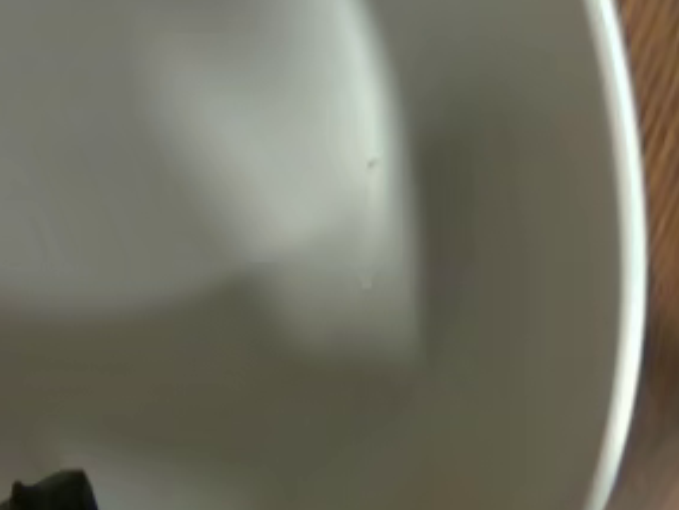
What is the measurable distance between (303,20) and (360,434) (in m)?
0.074

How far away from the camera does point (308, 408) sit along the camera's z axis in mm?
148

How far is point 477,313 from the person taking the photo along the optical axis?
12.4 cm

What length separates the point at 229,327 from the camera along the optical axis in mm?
148

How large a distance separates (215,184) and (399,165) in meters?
0.033

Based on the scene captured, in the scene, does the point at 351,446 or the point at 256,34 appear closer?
the point at 256,34

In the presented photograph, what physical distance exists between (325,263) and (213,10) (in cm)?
4.4

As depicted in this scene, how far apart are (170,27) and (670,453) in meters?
0.107

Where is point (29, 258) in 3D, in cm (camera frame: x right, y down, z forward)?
(-5.8, 0.0, 15.9)

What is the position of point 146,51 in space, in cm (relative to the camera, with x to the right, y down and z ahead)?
(-3.0, -3.3, 13.0)

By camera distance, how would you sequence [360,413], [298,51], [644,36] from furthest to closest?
1. [360,413]
2. [298,51]
3. [644,36]

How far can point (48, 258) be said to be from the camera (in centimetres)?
15.7

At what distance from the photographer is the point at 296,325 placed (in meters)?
0.142

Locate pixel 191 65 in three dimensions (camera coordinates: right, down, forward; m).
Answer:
(-0.023, -0.030, 0.128)

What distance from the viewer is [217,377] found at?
15.4 centimetres

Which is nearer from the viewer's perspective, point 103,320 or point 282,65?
point 282,65

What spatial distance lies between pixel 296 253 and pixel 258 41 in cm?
3.6

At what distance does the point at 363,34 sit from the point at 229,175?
0.035 metres

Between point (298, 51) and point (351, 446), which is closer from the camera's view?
point (298, 51)

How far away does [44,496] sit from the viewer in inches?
3.71

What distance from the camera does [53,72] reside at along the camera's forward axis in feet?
0.456

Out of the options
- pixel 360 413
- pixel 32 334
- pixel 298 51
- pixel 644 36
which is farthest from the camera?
pixel 32 334

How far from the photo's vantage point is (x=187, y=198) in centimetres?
13.9
